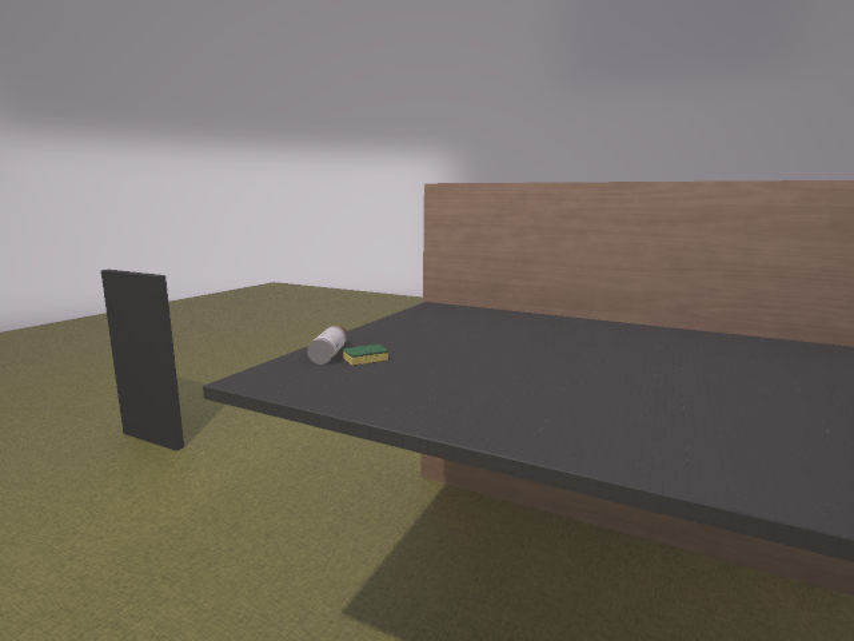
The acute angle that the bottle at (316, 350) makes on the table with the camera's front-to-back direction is 5 degrees.
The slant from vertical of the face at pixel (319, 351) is 0 degrees.
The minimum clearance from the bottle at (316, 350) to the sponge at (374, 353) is 1.3 cm.
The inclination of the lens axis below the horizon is 13 degrees.
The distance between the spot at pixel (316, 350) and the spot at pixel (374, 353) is 13.2 cm.
